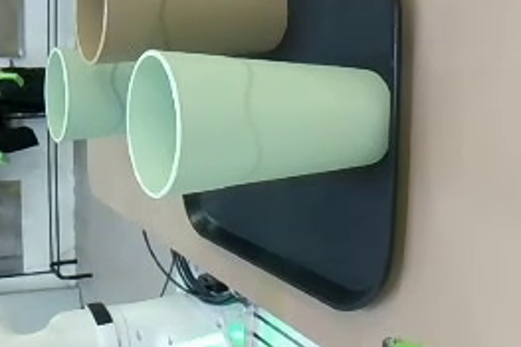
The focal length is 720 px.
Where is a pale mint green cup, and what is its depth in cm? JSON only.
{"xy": [210, 119], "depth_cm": 39.1}
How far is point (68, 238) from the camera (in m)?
4.527
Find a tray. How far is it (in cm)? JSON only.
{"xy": [321, 232], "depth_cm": 54.2}
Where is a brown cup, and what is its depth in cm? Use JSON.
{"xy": [141, 4], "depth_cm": 50.8}
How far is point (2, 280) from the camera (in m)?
4.364
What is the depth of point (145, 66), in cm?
44.0
